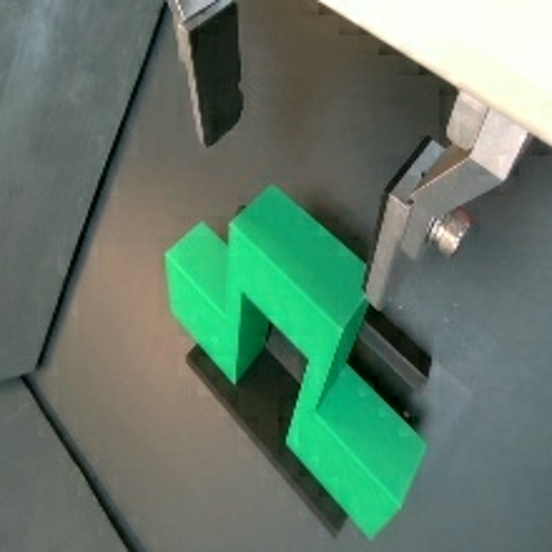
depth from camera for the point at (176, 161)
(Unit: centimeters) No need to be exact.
Roughly 30 centimeters
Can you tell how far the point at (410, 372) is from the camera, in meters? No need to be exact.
Roughly 0.19 meters
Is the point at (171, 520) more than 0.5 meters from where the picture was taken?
No
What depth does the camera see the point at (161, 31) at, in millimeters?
Roughly 306 millimeters
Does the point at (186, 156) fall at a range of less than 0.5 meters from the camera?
Yes
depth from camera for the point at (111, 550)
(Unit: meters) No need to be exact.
Roughly 0.31 meters
